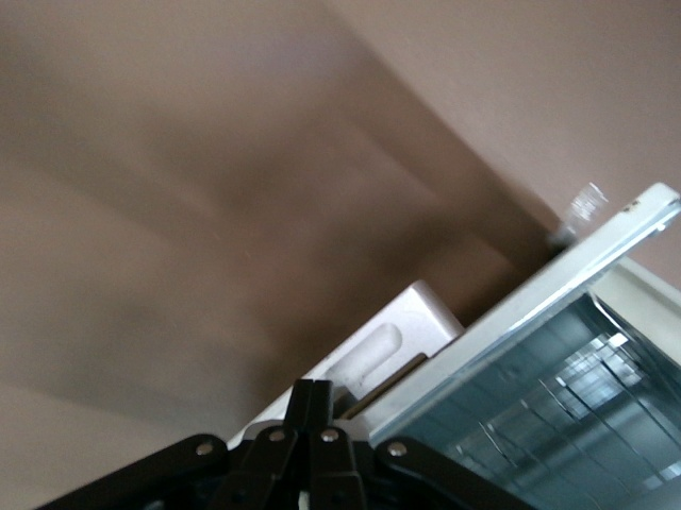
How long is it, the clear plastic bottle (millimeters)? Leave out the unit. 50
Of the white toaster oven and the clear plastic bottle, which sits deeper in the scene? clear plastic bottle
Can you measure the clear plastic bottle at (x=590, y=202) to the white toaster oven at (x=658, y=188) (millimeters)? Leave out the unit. 164
